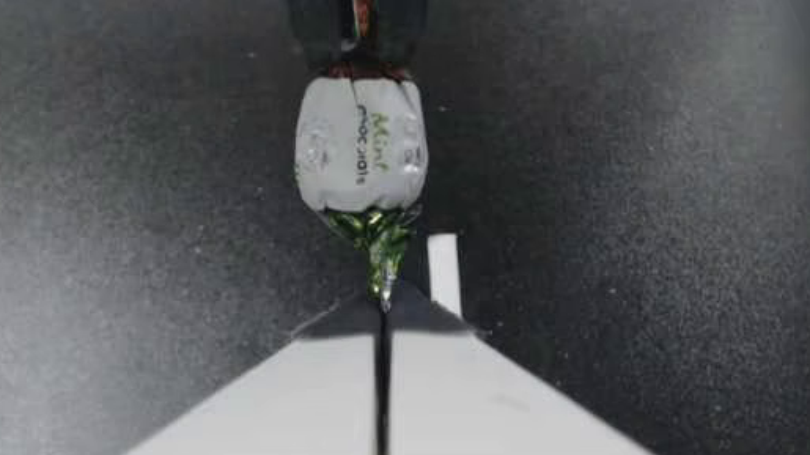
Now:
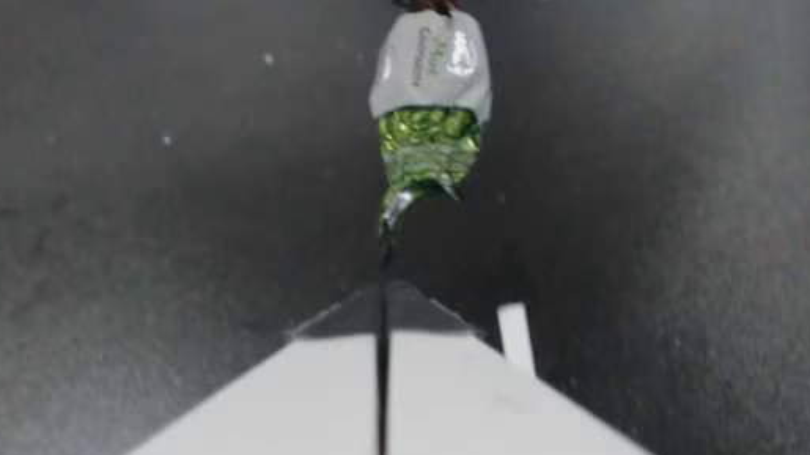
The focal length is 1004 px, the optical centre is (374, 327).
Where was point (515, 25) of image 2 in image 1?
out of view
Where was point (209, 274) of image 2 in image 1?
[110, 161]
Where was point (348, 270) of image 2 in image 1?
[267, 172]
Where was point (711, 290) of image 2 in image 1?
[655, 237]
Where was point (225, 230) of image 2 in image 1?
[130, 111]
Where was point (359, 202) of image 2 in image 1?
[284, 94]
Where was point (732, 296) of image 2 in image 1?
[675, 246]
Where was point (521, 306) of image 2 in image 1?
[453, 238]
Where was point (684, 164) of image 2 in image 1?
[642, 91]
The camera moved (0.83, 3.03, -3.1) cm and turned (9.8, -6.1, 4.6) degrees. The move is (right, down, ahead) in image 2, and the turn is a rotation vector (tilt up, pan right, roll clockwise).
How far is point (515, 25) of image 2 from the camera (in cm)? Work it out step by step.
Same point in image 1: out of view, so can't triangulate
Estimated depth: about 42.5 cm
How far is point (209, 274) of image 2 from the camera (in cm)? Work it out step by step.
Same point in image 1: (110, 161)
Lens distortion: small
Corrected for the turn = (110, 161) rotated by (-9.8, 6.1, -4.6) degrees = (219, 353)
Shift in y = 353 - 274 = 79 px
Pixels from centre = 353 - 327 = 26 px
Depth = (focal length * move down - pixels from centre * move ahead) / shift = (1004 * 3.03 - 26 * (-3.1)) / 79 = (3042.12 - (-80.6)) / 79 = 3122.72 / 79 = 39.5 cm
